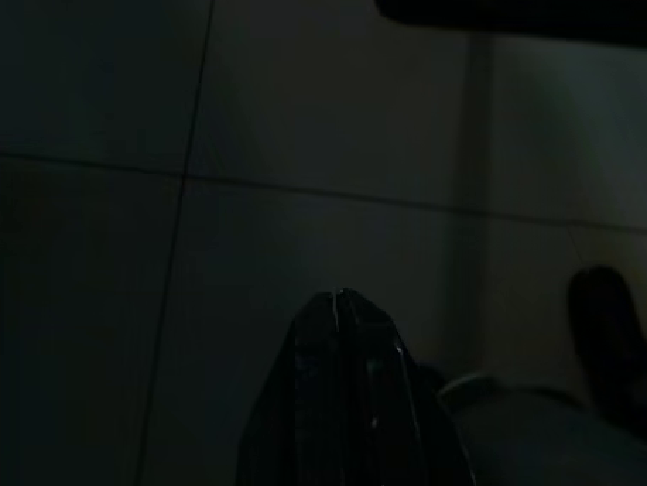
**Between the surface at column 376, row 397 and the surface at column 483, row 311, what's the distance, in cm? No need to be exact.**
65 centimeters

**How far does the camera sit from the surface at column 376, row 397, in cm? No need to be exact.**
7 centimeters

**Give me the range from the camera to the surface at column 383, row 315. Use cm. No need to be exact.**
9 centimeters

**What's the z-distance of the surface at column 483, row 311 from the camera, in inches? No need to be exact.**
27 inches

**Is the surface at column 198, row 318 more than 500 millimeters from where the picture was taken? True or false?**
True

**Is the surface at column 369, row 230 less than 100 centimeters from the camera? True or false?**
True

